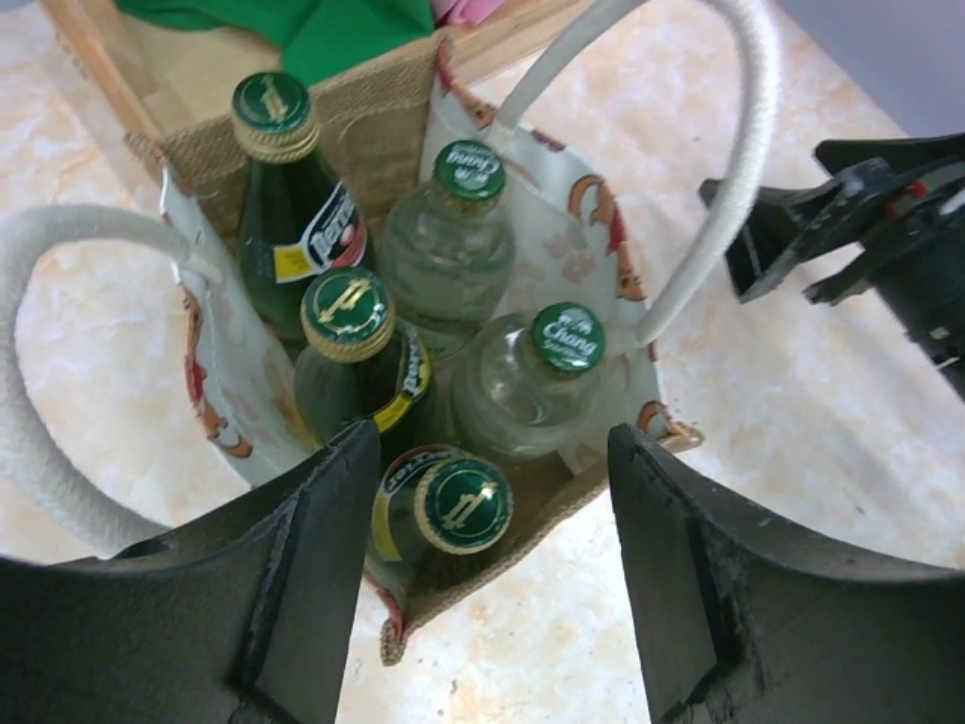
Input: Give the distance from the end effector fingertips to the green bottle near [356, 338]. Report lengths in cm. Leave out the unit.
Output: 5.4
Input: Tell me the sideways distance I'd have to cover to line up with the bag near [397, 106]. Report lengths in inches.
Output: left by 1.8
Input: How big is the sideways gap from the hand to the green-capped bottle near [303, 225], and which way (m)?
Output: left by 0.077
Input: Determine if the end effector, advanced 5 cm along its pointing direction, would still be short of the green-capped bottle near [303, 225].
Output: yep
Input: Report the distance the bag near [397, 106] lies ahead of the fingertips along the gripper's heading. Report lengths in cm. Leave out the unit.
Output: 17.8
